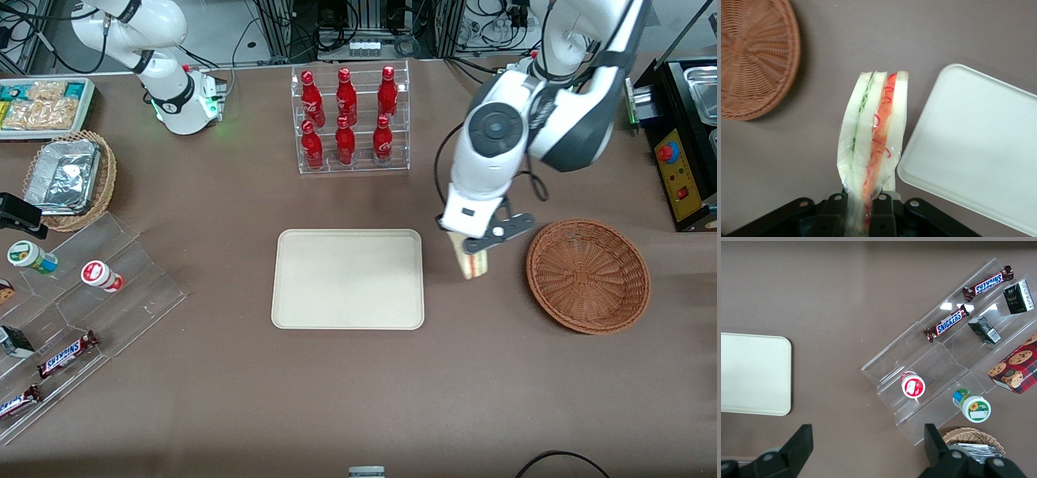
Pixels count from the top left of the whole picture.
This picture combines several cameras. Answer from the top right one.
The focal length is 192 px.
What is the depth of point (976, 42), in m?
0.358
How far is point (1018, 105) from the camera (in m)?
0.370
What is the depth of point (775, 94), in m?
0.357
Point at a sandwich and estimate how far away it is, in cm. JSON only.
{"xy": [875, 134], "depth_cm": 13.5}
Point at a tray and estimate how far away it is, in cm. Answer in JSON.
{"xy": [977, 148], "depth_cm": 39.2}
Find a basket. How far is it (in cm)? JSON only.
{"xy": [755, 55], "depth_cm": 39.0}
